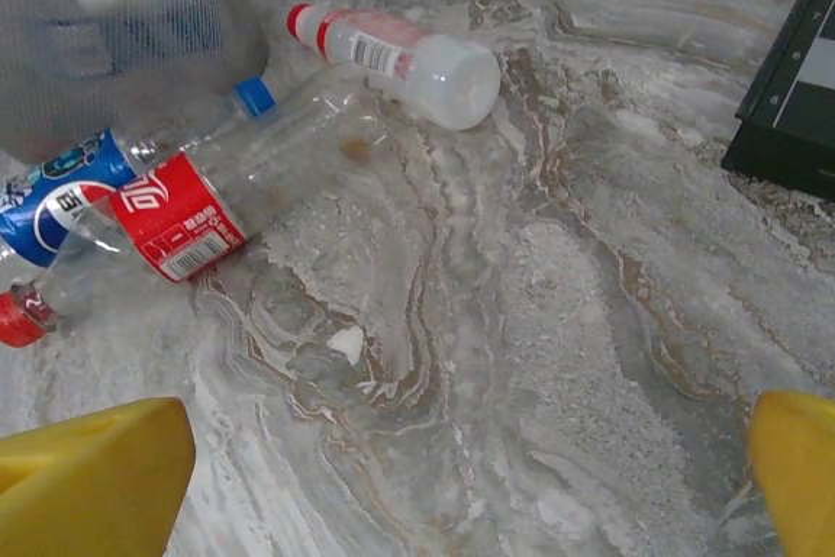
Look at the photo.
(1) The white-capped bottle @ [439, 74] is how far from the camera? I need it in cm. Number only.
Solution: 32.6
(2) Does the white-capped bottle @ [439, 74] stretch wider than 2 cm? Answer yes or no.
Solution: yes
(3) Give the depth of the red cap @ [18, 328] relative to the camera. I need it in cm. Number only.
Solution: 29.6
